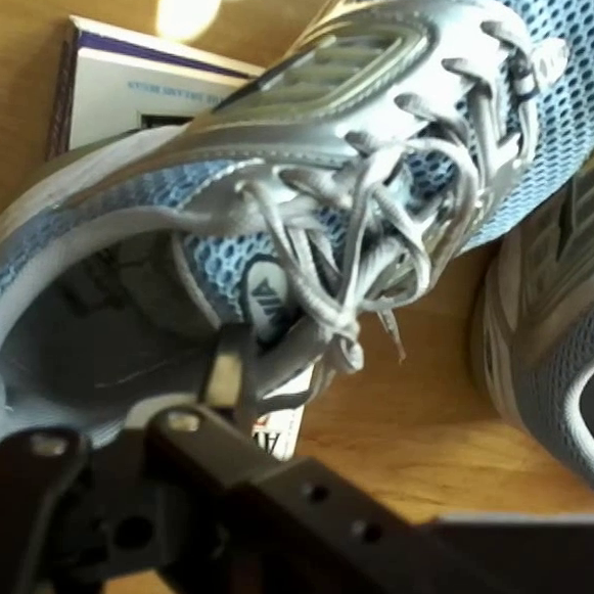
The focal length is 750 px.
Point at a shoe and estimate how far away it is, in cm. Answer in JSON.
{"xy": [281, 217], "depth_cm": 16.9}
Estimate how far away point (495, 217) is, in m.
0.237
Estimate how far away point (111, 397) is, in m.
0.231
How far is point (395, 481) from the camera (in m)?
0.401
